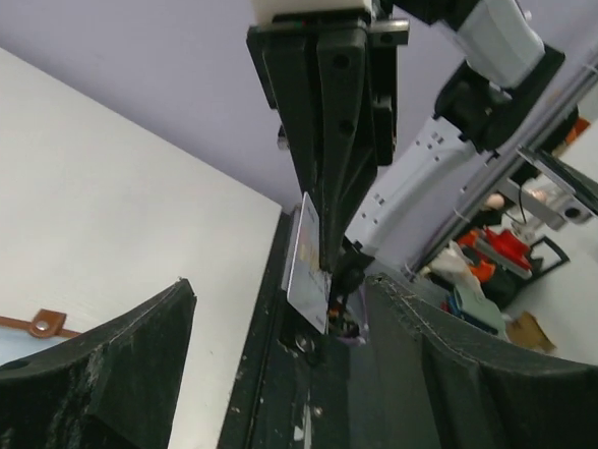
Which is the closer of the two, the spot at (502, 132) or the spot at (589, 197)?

The spot at (502, 132)

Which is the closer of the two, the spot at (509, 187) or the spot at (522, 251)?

The spot at (509, 187)

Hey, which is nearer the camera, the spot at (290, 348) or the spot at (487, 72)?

The spot at (487, 72)

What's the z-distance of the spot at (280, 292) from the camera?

Approximately 62.4 centimeters

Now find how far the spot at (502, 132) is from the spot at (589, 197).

Approximately 25.4 centimeters

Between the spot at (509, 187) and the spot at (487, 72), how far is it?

Approximately 49.6 centimeters

